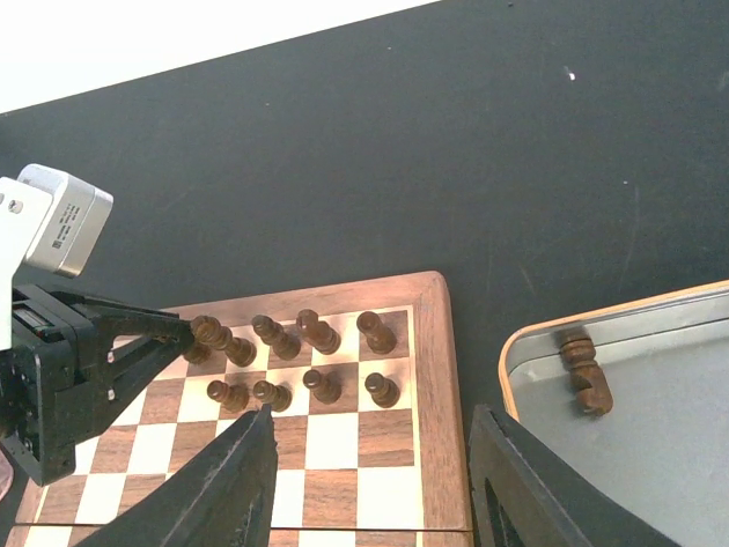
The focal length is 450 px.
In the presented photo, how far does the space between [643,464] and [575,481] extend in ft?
0.661

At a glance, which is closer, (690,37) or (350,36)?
(690,37)

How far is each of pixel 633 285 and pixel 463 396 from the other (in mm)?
120

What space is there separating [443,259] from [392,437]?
0.127 meters

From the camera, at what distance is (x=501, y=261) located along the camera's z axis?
11.77 inches

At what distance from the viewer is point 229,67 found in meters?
0.523

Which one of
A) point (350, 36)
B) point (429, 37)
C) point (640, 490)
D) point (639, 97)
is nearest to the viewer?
point (640, 490)

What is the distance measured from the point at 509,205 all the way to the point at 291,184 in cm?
18.5

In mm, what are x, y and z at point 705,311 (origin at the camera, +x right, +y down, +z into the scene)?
(171, 19, 226)

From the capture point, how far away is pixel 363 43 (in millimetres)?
464

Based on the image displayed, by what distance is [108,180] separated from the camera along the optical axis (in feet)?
1.598

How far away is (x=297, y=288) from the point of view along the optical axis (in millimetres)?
339

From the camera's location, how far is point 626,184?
299 mm

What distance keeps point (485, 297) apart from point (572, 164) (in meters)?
0.118

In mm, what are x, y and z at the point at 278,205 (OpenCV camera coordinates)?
(-74, -58, 387)

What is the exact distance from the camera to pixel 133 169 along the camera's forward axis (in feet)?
1.580

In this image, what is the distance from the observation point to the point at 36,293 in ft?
0.725

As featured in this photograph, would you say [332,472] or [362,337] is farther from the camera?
[362,337]

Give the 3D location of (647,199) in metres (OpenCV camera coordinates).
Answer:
(0.181, -0.047, 0.289)

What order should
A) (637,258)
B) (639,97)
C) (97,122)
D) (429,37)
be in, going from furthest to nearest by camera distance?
1. (97,122)
2. (429,37)
3. (639,97)
4. (637,258)

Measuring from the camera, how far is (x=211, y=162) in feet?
1.460

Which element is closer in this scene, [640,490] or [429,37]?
[640,490]

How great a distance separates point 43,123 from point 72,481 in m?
0.526
